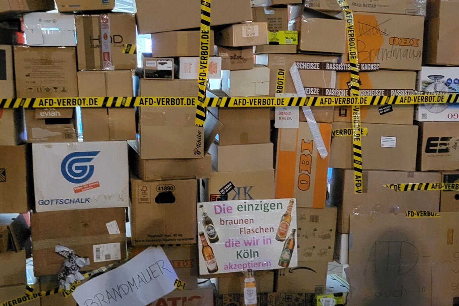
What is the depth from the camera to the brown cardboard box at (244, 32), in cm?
377.3
